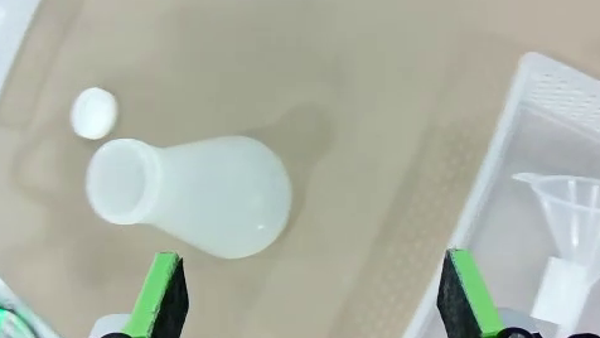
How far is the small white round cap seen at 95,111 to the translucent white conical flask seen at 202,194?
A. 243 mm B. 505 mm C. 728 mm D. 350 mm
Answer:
A
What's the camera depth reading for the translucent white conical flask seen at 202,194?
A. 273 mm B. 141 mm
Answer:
A
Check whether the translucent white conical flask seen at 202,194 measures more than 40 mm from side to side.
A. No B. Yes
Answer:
B
